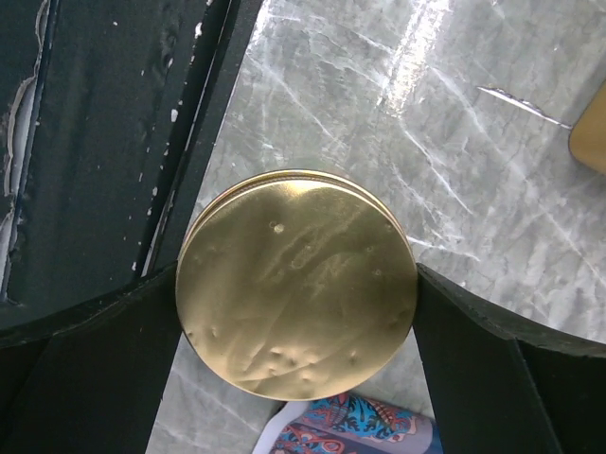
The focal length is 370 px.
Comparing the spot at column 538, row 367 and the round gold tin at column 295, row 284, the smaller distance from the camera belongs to the spot at column 538, row 367.
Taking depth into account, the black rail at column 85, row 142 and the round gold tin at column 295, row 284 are 13 centimetres apart.
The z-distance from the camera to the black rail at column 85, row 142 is 17 centimetres.
